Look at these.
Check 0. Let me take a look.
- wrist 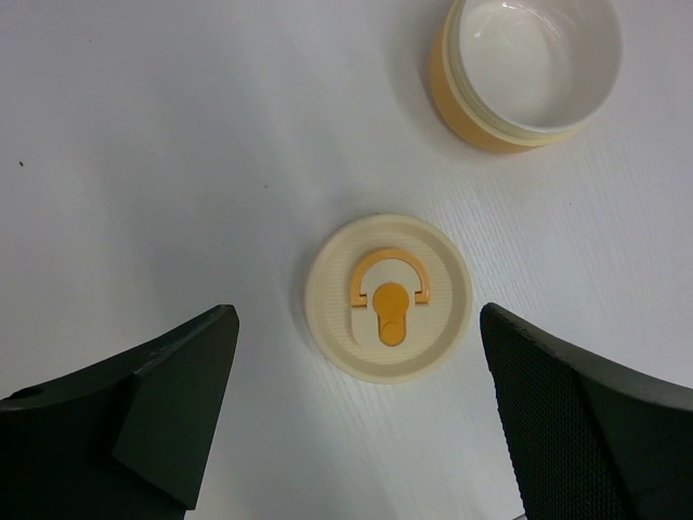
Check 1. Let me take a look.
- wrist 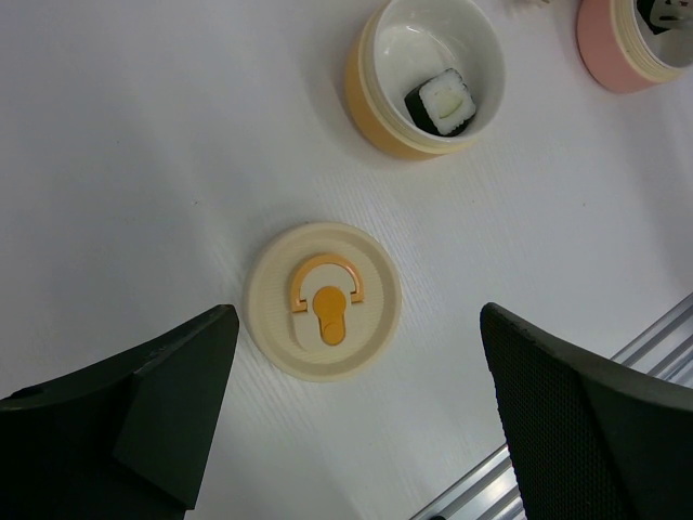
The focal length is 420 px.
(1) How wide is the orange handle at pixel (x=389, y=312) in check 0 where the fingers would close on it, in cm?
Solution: roughly 2.0 centimeters
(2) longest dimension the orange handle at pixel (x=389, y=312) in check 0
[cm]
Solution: That's around 4.2 centimeters.
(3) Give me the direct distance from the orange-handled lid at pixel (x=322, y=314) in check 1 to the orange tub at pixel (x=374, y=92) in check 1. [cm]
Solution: They're about 15.6 centimeters apart.
